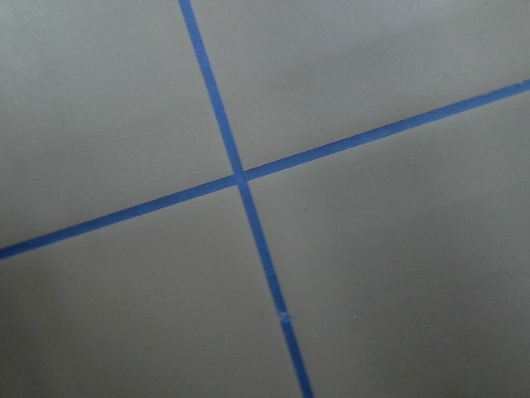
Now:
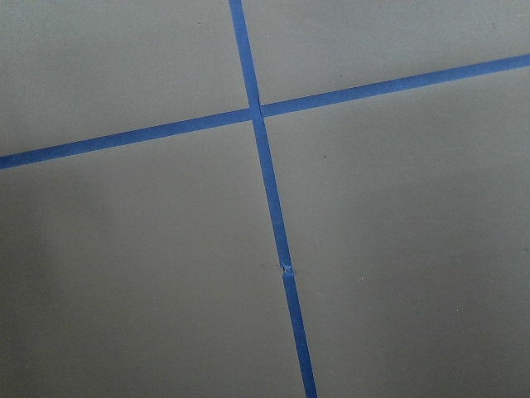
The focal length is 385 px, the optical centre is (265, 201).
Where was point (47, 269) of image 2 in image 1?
[70, 337]
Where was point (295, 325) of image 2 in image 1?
[298, 367]
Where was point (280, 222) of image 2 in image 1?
[273, 273]
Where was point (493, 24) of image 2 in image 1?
[444, 73]
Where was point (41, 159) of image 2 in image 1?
[56, 240]
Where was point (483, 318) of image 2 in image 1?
[474, 343]
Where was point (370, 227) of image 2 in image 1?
[356, 269]
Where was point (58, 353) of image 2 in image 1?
out of view
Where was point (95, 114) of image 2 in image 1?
[99, 196]
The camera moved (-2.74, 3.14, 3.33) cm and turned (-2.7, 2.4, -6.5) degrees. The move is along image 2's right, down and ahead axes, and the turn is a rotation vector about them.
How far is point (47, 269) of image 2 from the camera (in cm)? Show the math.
Match in image 1: (70, 337)
Lens distortion: small
Without the rotation = (70, 337) rotated by (2.7, -2.4, 6.5) degrees = (39, 296)
Parallax in y = 296 - 269 = 27 px
Pixels from centre = 296 - 201 = 95 px
Depth = (focal length · move down - pixels from centre · move ahead) / parallax = (385 · 3.14 - 95 · 3.33) / 27 = (1208.9 - 316.35) / 27 = 892.55 / 27 = 33.1 cm
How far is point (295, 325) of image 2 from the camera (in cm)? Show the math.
Match in image 1: (298, 367)
Lens distortion: small
Without the rotation = (298, 367) rotated by (2.7, -2.4, 6.5) degrees = (264, 347)
Parallax in x = 264 - 295 = -31 px
Pixels from centre = 264 - 265 = -1 px
Depth = (focal length · move right - pixels from centre · move ahead) / parallax = (385 · (-2.74) - (-1) · 3.33) / (-31) = (-1054.9 - (-3.33)) / (-31) = -1051.57 / (-31) = 33.9 cm
